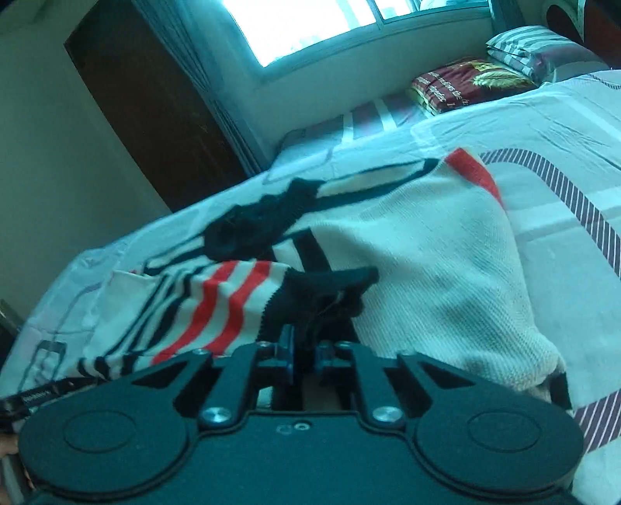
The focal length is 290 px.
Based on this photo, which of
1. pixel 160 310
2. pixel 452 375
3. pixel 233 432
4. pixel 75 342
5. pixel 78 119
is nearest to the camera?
pixel 233 432

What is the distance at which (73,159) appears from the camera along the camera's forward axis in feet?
4.98

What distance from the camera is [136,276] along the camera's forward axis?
33.4 centimetres

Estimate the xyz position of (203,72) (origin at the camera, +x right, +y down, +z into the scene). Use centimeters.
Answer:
(-60.3, -114.7, 135.2)

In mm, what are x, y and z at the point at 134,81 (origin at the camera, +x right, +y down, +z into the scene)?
(-1221, -1325, 1495)

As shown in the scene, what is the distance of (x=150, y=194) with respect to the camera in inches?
84.30

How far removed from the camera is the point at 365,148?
0.34 m

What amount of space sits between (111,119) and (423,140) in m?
2.45

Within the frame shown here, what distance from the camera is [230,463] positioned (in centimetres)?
4.4

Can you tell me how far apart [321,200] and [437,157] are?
0.13m

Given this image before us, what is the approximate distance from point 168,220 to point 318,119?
1435 mm

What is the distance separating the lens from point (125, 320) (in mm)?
290

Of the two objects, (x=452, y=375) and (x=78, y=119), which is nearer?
(x=452, y=375)

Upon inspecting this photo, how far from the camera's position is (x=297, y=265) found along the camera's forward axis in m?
0.22

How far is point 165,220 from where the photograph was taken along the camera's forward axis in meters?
0.51

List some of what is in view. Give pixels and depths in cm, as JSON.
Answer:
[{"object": "striped sleeve", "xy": [222, 303], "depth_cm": 20.8}]

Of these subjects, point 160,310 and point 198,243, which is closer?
point 160,310

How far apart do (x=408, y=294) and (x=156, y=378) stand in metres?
0.13
